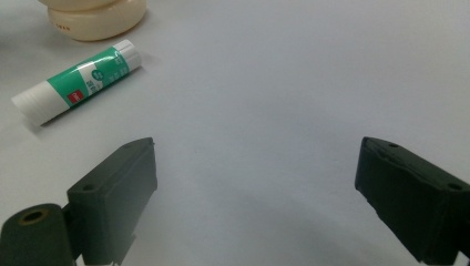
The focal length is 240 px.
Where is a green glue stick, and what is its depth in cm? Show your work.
Pixel: (43, 102)
Endpoints: (70, 68), (86, 98)
Apparent span = √((86 − 70)² + (98 − 68)²) = 34 px
True span ≈ 2.5 cm
Depth = focal length × true span / apparent span = 240 × 2.5 / 34 = 17.6 cm
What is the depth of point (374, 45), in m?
0.22
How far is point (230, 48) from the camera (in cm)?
23.2
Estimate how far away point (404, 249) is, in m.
0.12
